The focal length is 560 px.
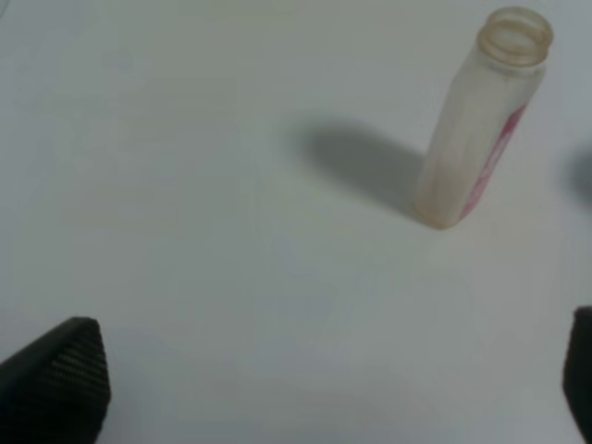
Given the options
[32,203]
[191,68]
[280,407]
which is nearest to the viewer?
[280,407]

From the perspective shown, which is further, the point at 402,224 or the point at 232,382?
the point at 402,224

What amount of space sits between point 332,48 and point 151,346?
326mm

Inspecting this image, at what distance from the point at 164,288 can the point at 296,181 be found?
0.130m

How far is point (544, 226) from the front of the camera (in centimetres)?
41.9

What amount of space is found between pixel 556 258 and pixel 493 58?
6.83 inches

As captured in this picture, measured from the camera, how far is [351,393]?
1.088 ft

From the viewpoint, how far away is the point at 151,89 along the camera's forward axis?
1.582 feet

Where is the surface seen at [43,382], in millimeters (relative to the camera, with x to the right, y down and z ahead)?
(-45, 27, 99)

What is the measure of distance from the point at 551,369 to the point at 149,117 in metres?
0.349

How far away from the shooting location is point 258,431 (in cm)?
31.5

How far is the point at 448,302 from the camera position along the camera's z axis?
0.374 metres

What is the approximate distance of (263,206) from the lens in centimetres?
41.4

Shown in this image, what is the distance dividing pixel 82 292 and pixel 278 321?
127 millimetres

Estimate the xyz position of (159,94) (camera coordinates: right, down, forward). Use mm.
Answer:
(-120, -111, 479)

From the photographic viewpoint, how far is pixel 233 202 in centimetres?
41.5

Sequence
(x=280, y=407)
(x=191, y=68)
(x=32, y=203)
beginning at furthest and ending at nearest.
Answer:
(x=191, y=68) > (x=32, y=203) > (x=280, y=407)

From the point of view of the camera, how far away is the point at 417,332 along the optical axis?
359 mm

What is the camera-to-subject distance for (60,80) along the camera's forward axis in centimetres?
48.2

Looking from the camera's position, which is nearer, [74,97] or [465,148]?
[465,148]

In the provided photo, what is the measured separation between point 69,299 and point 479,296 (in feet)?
0.875

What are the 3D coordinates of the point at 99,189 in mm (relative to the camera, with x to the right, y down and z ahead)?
(-148, -27, 414)

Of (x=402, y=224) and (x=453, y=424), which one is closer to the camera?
(x=453, y=424)
